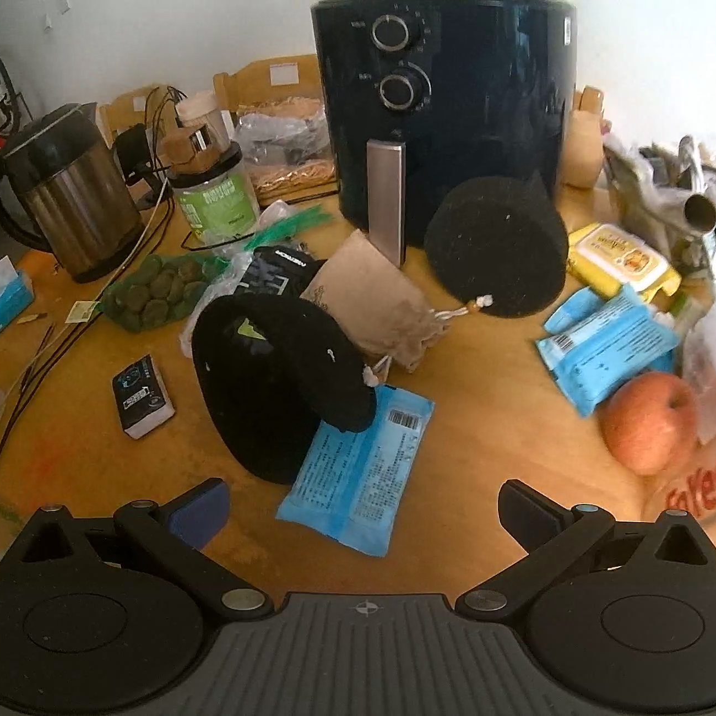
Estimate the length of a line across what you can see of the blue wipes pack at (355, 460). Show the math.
Physical span ≈ 7.3 cm
Opposite edges: (311, 442), (407, 481)
Span in the image = √((407 − 311)² + (481 − 442)²) = 104 px
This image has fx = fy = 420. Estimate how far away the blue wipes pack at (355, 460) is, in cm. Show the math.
Distance from the camera = focal length × physical span ÷ span in the image = 420 × 7.3 ÷ 104 = 29.5 cm
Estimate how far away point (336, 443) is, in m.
0.292
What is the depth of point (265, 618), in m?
0.051
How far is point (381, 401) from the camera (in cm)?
31.3
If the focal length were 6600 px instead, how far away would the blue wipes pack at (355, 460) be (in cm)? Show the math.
Distance from the camera = focal length × physical span ÷ span in the image = 6600 × 7.3 ÷ 104 = 463.3 cm
